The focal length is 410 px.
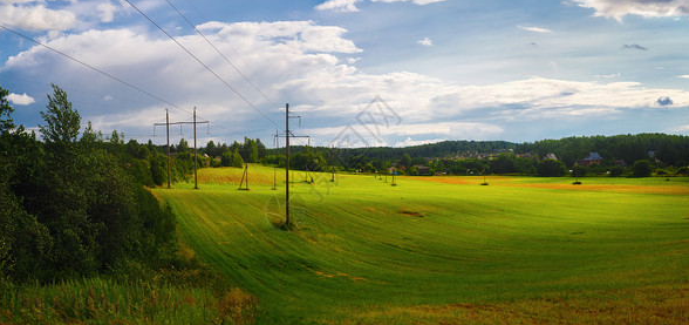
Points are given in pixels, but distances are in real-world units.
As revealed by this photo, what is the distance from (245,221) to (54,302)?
1293 inches

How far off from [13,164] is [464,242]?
37.0 metres

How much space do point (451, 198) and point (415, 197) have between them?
657 cm

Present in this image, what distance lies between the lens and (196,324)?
37.4 feet

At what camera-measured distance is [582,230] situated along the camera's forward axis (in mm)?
45580

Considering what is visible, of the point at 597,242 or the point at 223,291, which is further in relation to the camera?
the point at 597,242

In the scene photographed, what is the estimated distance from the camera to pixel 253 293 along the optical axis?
2414cm

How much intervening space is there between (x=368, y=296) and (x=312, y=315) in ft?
23.1

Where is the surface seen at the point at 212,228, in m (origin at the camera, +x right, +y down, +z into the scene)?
(-13.41, 6.68, 41.24)

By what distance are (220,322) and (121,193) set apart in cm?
2074

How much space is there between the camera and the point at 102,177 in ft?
93.3

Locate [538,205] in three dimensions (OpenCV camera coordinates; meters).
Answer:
(32.56, 7.31, 69.77)

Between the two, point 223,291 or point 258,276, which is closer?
point 223,291

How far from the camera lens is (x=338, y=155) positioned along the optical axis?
3872 centimetres

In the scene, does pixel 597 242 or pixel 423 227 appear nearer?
pixel 597 242

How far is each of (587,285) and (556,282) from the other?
9.65ft

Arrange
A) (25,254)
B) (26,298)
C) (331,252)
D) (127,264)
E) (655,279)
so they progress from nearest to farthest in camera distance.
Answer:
(26,298)
(655,279)
(25,254)
(127,264)
(331,252)

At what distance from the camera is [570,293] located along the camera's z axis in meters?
16.6

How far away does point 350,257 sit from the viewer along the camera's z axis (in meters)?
35.0

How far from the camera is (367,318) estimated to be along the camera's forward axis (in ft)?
46.8

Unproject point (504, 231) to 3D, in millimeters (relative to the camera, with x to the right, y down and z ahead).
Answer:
(17932, 7775, 46479)

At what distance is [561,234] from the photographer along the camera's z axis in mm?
43771

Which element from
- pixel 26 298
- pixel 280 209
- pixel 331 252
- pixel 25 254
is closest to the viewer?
pixel 26 298
